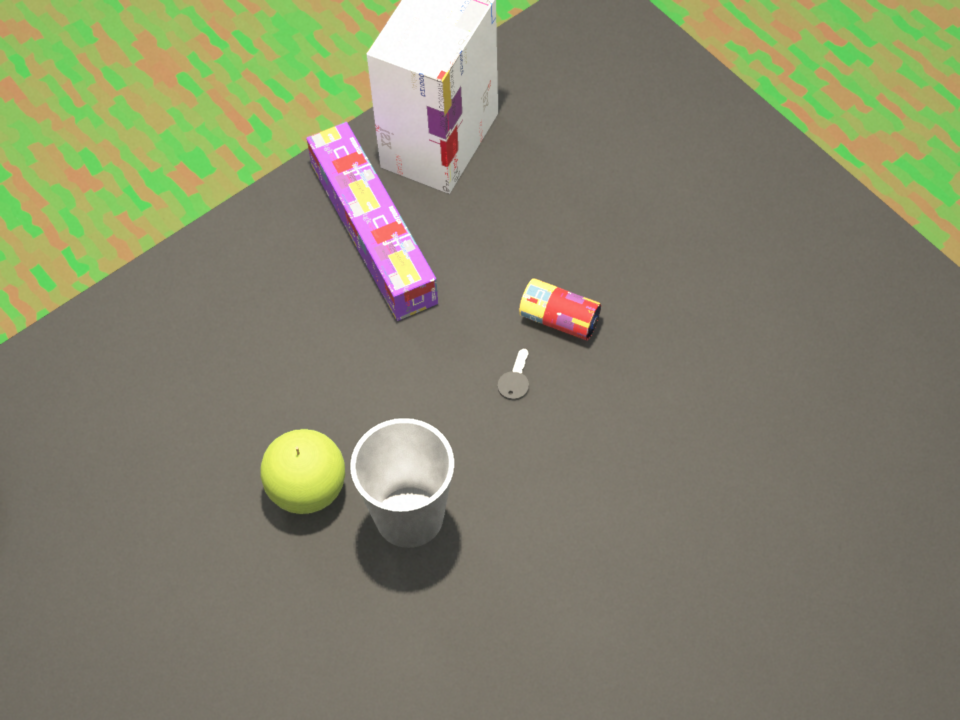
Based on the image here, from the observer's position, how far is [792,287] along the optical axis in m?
1.433

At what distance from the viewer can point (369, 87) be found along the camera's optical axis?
253.8cm

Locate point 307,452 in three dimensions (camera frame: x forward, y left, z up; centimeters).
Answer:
(129.6, 13.3, -7.1)

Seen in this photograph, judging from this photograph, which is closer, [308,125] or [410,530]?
[410,530]

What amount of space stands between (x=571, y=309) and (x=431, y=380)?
5.12 inches

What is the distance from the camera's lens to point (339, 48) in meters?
2.578

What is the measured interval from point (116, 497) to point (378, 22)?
4.632ft

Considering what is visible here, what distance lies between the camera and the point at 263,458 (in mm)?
1312

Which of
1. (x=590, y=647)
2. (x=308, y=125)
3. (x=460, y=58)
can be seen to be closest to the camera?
(x=590, y=647)

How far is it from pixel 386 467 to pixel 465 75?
0.341 meters

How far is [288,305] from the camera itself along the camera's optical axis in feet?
4.709

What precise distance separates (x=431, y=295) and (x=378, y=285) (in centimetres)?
5.2

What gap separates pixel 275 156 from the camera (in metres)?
2.476

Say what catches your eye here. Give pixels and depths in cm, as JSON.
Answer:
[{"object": "box", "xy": [434, 87], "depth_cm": 136.8}, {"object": "key", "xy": [514, 380], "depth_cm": 138.9}]

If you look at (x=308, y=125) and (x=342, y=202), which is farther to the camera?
(x=308, y=125)

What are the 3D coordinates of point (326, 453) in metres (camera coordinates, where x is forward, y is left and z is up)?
(1.301, 0.119, -0.072)

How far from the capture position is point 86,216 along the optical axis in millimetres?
2429

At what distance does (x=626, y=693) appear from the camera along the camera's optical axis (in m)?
1.256
